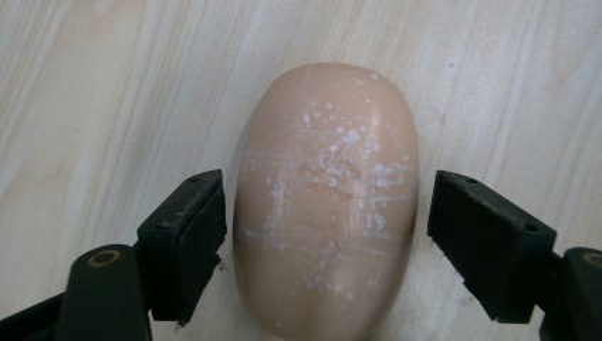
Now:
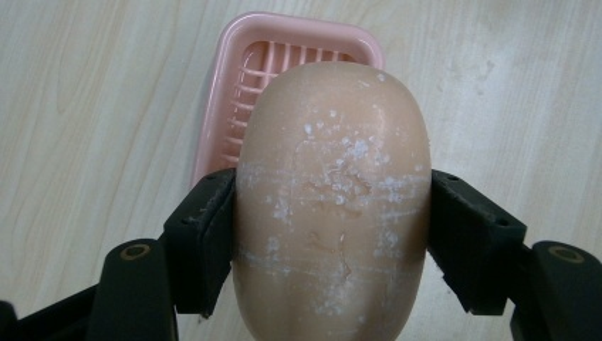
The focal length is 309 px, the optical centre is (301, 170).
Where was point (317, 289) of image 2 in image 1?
moved
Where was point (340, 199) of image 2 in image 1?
moved
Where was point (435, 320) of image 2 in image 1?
[293, 54]
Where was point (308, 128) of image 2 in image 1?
moved
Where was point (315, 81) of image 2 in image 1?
moved
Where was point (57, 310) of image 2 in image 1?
on the gripper
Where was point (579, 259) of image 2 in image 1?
on the gripper
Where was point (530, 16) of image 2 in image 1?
out of view
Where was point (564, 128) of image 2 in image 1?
out of view
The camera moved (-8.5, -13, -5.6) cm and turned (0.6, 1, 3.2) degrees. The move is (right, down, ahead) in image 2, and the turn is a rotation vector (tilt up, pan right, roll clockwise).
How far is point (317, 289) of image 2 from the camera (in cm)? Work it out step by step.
Match in image 1: it moved, so can't triangulate
Depth by eye ≈ 7.4 cm
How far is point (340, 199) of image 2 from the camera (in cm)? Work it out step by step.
Match in image 1: it moved, so can't triangulate
Depth by eye ≈ 7.5 cm
